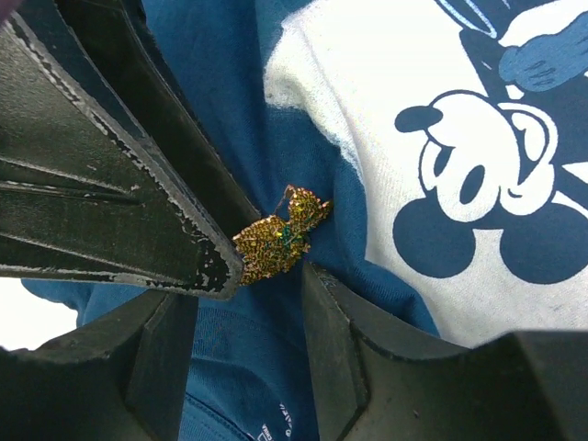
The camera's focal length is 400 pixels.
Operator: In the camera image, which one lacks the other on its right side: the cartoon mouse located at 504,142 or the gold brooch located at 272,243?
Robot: the cartoon mouse
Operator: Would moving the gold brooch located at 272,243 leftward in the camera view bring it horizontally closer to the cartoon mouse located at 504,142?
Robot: no
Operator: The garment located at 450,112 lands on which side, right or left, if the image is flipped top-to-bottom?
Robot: right
